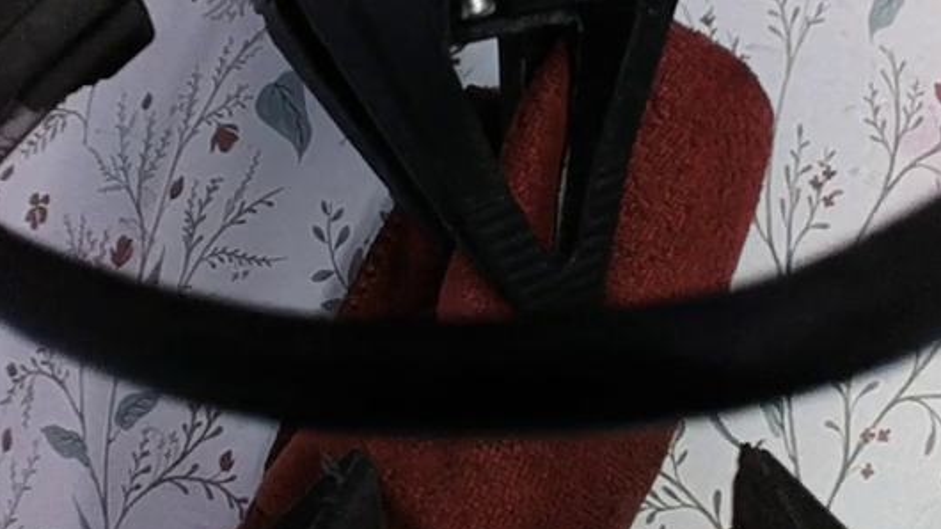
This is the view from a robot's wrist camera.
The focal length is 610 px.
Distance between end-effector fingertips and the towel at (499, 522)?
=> About 1.3 cm
